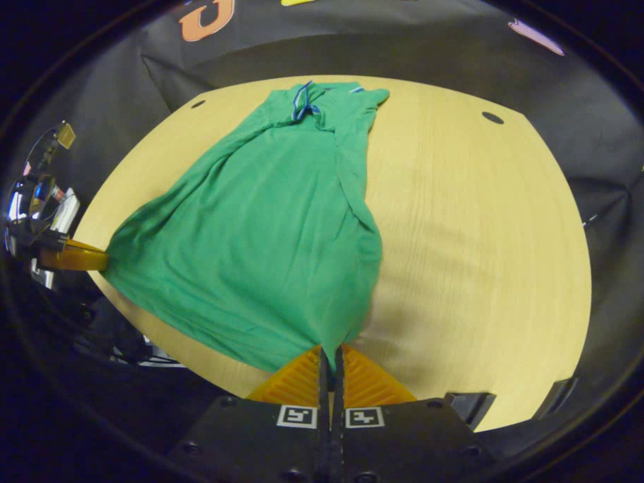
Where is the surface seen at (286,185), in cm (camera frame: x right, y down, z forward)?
(-4.5, -7.9, 26.7)

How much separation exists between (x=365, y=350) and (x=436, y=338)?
0.068 m

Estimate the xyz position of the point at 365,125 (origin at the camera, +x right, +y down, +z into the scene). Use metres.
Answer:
(0.068, -0.214, 0.312)

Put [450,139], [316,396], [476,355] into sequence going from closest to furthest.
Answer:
[316,396] < [476,355] < [450,139]

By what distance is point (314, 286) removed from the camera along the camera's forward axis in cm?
20.1

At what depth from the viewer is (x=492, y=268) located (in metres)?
0.186

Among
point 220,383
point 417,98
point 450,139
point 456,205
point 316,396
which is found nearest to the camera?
point 316,396

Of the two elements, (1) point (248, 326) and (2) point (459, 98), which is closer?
(1) point (248, 326)

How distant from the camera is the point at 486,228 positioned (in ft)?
0.681

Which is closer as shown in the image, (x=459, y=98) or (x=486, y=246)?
(x=486, y=246)

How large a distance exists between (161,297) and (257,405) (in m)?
0.232

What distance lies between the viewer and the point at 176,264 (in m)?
0.231

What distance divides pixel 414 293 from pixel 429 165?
194 millimetres

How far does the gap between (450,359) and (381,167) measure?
0.866 feet

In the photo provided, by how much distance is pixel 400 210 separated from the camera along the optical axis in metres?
0.236

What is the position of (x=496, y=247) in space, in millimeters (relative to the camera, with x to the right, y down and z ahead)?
(196, 5, 195)

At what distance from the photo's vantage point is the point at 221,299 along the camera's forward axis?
206mm

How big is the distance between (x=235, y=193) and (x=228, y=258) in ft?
0.336

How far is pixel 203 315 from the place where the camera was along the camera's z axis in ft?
0.661

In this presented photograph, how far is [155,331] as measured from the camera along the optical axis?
0.682ft

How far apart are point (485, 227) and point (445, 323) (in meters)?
0.134

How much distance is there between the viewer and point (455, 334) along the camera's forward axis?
0.166 metres
